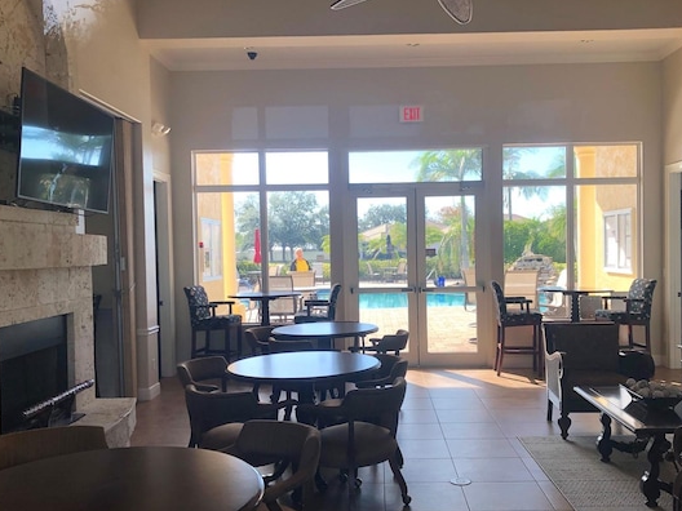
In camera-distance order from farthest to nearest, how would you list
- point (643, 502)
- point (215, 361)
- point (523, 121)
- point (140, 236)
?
point (523, 121), point (140, 236), point (215, 361), point (643, 502)

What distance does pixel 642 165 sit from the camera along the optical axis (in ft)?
26.3

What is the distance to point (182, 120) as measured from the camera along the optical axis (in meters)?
8.27

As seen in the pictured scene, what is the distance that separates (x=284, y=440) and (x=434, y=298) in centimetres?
590

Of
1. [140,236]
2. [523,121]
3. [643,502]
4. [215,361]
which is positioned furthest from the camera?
[523,121]

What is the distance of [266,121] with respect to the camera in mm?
8247

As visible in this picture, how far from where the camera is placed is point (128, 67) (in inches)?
249

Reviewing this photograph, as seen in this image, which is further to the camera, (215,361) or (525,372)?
(525,372)

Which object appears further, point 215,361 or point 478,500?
point 215,361

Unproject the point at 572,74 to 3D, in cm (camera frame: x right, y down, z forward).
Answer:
(312, -244, 802)

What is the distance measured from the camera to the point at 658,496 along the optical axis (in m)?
3.56

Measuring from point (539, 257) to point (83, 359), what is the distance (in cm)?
592

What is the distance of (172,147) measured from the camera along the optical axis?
326 inches

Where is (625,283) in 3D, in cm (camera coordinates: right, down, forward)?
(394, 38, 813)

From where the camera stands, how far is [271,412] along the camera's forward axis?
4089 mm

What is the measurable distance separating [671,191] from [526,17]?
10.3ft

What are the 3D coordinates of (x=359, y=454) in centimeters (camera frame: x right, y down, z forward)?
(11, 117, 348)

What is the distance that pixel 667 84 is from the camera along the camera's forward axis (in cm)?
783

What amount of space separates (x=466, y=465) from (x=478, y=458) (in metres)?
0.17

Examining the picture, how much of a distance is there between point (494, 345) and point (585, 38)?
159 inches

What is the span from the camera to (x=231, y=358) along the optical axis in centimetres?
806

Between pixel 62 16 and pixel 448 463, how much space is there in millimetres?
4517

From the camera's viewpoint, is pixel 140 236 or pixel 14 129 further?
pixel 140 236
